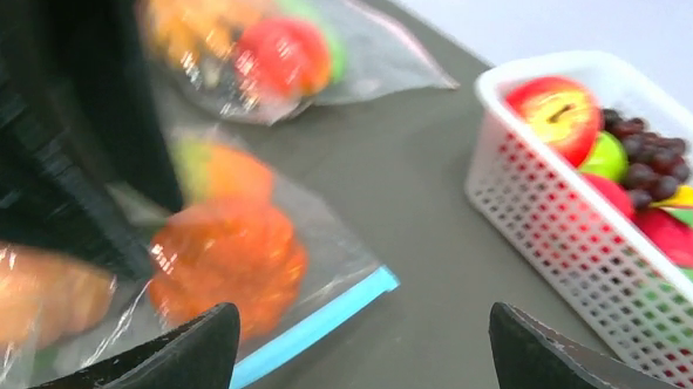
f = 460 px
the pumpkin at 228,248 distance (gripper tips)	9.6cm
